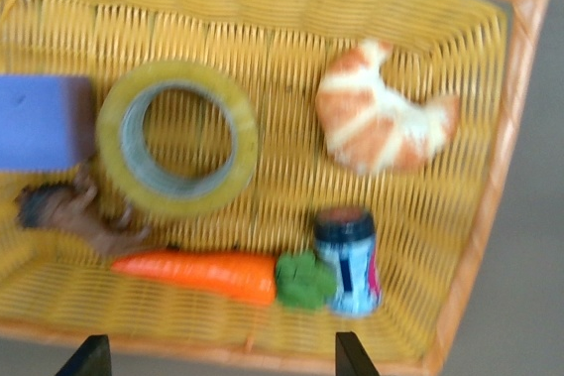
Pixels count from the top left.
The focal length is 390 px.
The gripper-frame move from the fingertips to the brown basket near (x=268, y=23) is 26 millimetres right, 173 millimetres up and 135 millimetres forward.
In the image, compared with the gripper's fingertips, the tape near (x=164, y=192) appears higher.
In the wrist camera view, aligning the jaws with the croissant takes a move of 99 millimetres right and 93 millimetres up.
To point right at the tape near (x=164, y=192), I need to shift 51 millimetres left and 50 millimetres up.
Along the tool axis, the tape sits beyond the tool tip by 128 millimetres.
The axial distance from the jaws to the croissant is 106 millimetres.
